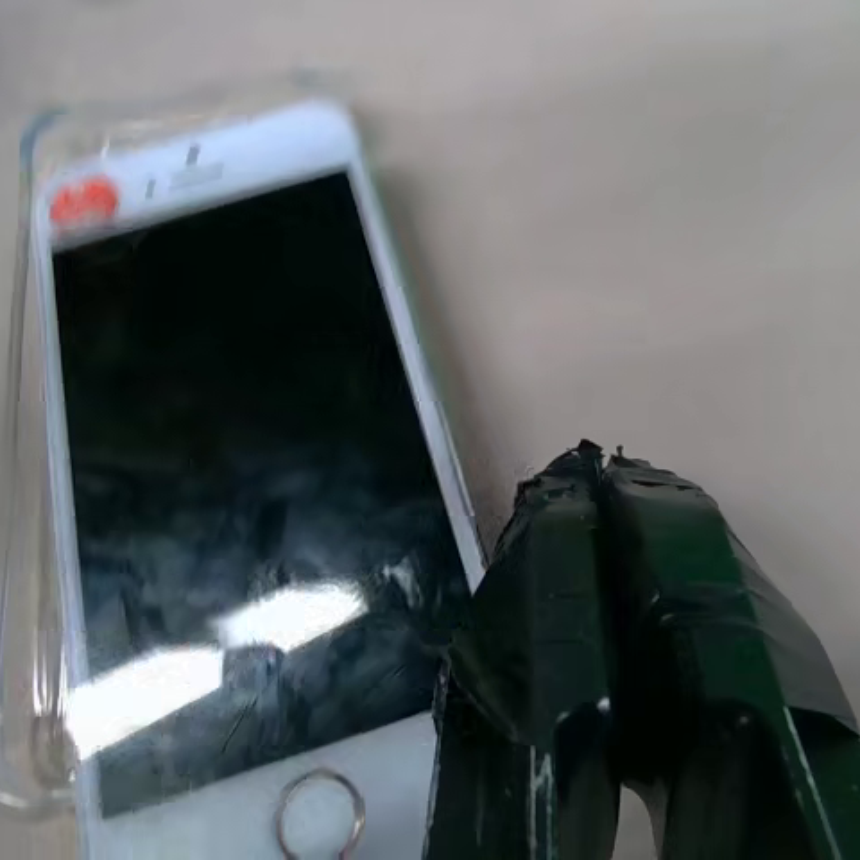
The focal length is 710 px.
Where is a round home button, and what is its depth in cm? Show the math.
Pixel: (318, 810)
Edge pixels: (276, 815), (362, 815)
Apparent span = 362 - 276 = 86 px
Physical span ≈ 1.1 cm
Distance from the camera = focal length × physical span / apparent span = 710 × 1.1 / 86 = 9.1 cm
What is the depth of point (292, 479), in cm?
10.7
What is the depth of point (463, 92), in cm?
14.8
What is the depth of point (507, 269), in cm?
12.9
